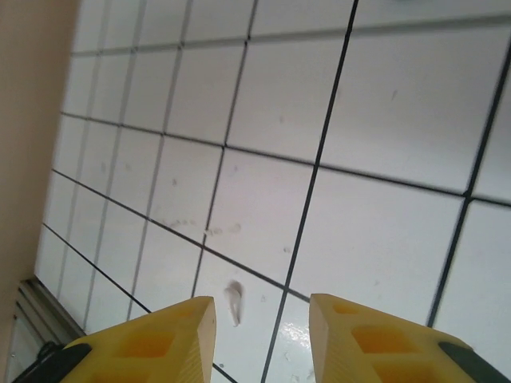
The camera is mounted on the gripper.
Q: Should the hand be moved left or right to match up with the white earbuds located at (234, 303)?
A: Left
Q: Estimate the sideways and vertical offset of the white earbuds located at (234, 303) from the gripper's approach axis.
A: Left by 2.1 centimeters and down by 14.0 centimeters
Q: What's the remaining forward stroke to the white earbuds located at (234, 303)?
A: 14.0 centimeters
